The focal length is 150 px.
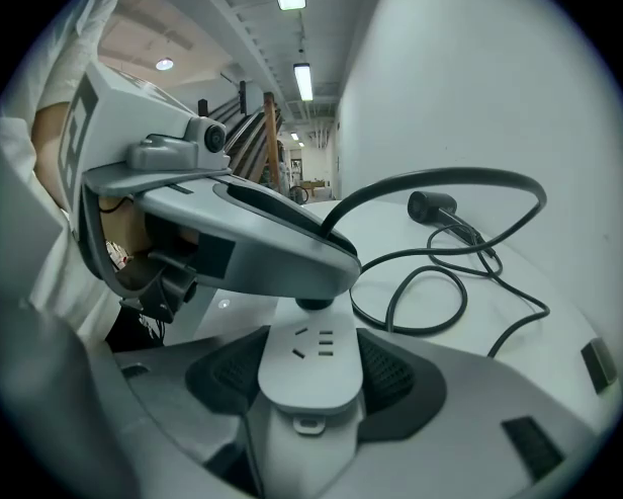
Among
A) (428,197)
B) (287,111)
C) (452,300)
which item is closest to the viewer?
(452,300)

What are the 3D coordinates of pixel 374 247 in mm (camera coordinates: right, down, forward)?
(103, -3, 240)

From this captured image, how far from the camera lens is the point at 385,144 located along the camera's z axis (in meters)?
0.817

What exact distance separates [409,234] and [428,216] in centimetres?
8.5

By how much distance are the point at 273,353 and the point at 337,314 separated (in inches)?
1.84

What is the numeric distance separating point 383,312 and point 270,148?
9.273 feet

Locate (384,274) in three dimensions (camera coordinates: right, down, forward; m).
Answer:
(0.087, 0.030, 0.171)

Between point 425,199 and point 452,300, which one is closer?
point 452,300

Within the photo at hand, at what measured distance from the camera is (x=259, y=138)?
5.827 ft

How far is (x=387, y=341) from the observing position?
2.57 inches

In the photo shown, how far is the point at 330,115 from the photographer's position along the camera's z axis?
2.813 m

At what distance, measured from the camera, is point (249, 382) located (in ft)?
0.203

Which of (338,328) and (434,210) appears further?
(434,210)

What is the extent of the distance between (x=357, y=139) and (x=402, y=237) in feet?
5.493

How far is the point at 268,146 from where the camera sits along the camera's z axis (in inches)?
86.87

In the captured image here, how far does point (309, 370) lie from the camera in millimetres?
64

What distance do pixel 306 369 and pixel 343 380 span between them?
19 mm

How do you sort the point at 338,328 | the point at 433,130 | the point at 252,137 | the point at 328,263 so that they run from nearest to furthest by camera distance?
the point at 328,263
the point at 338,328
the point at 433,130
the point at 252,137

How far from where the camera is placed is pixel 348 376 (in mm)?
61

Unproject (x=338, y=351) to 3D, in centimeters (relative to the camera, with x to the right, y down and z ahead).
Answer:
(1.5, 5.6, 7.4)

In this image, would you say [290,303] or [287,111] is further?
[287,111]

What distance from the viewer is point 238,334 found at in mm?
71

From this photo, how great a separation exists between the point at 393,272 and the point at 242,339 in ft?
0.565
